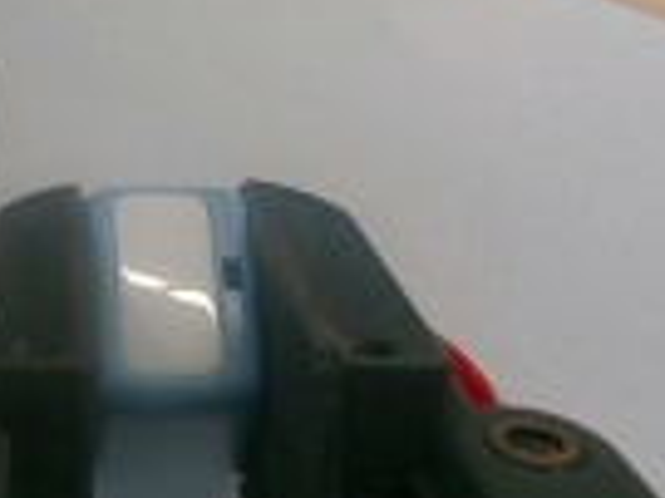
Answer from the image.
- If I'm looking through this camera, how far away is the point at (544,239)?
- Approximately 33.9 cm
- From where this photo was taken, how far away is the point at (440,382)?
- Approximately 7.7 cm
- depth of the small blue block at (160,332)
- Approximately 8.9 cm
- is the point at (233,480) further away than 20 cm from cam
- No
- Note to self: check how much farther the point at (642,120) is from the camera than the point at (465,347).
- Approximately 9.2 cm
- Compared with the point at (485,421), is the point at (165,56) farther from the camera?
- Yes
